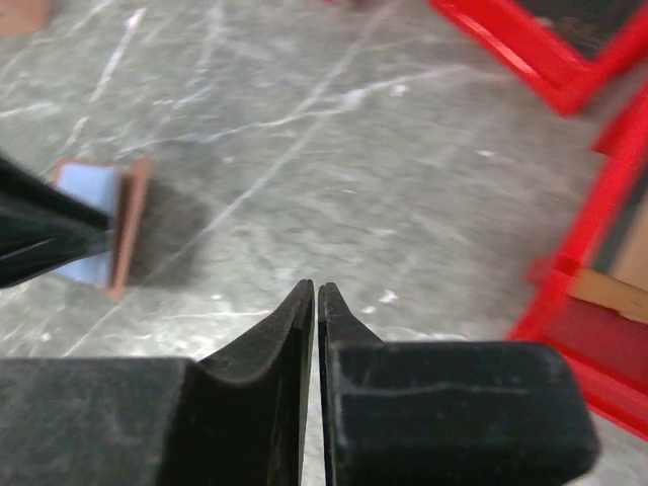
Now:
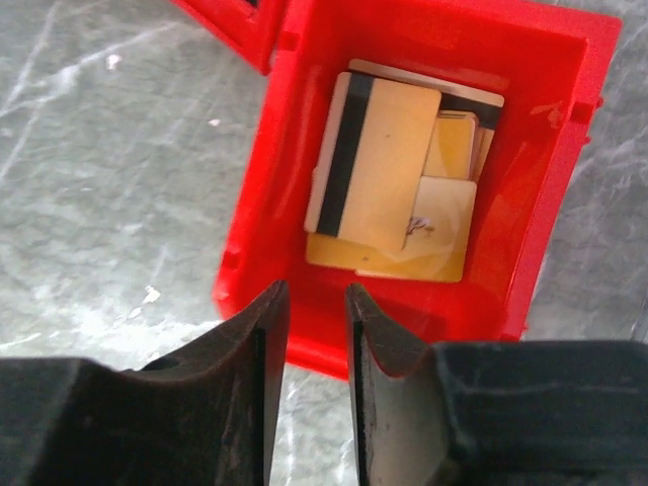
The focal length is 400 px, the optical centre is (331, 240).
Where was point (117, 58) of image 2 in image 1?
[404, 88]
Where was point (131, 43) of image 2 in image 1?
[419, 77]
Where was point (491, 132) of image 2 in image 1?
out of view
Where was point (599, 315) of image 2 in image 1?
out of view
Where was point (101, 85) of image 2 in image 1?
[383, 108]
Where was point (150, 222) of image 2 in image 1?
[403, 230]
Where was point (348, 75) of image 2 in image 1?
out of view
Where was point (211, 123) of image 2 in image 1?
[481, 153]
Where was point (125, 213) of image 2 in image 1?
[380, 218]
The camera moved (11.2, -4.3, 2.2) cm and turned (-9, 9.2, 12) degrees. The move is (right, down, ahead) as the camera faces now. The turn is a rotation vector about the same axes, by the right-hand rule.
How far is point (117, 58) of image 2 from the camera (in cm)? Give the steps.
Match in image 1: (404, 88)
Lens distortion: small
Corrected for the turn = (404, 88) rotated by (9, -9.2, -12) degrees = (300, 7)
Shift in x = 300 - 117 = 183 px
Pixels from centre = 300 - 331 = -31 px
Depth = (focal length · move right - pixels from centre · move ahead) / shift = (400 · 11.2 - (-31) · 2.2) / 183 = (4480 - (-68.2)) / 183 = 4548.2 / 183 = 24.9 cm
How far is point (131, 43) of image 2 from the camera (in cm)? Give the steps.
Match in image 1: (419, 77)
Lens distortion: small
Corrected for the turn = (419, 77) rotated by (9, -9.2, -12) degrees = (314, -8)
Shift in x = 314 - 131 = 183 px
Pixels from centre = 314 - 331 = -17 px
Depth = (focal length · move right - pixels from centre · move ahead) / shift = (400 · 11.2 - (-17) · 2.2) / 183 = (4480 - (-37.4)) / 183 = 4517.4 / 183 = 24.7 cm
